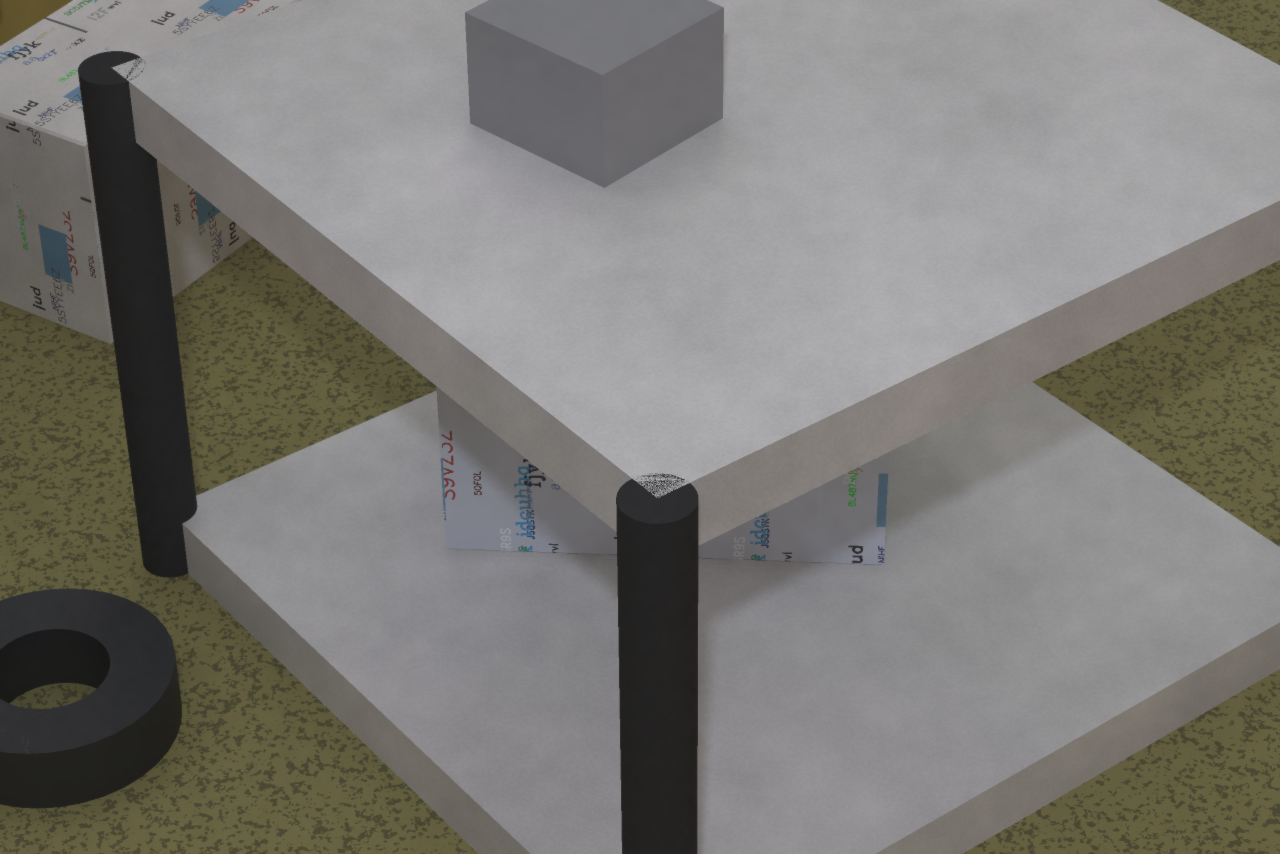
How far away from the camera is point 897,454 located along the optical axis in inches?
35.17

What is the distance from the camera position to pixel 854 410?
67.4 centimetres

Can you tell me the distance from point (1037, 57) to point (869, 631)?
158 mm

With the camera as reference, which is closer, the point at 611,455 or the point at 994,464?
the point at 611,455

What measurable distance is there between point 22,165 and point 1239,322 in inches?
14.88

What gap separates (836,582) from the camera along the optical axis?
2.780 feet

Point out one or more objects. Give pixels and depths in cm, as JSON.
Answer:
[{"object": "block", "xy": [595, 78], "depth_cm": 72.8}]

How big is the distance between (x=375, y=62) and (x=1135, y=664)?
25.1cm

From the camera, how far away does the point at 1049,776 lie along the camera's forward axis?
797mm

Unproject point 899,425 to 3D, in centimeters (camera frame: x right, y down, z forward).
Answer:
(5.7, 0.0, 68.7)

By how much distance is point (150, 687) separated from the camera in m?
0.813

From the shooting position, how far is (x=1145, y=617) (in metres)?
0.834

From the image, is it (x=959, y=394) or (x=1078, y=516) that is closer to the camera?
(x=959, y=394)

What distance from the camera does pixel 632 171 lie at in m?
0.750

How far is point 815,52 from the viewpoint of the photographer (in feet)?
2.608

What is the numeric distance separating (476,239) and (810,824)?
0.554 ft

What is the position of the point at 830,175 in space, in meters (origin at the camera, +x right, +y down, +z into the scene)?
(0.045, -0.060, 0.748)

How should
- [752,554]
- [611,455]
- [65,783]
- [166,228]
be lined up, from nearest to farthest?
[611,455] → [65,783] → [752,554] → [166,228]
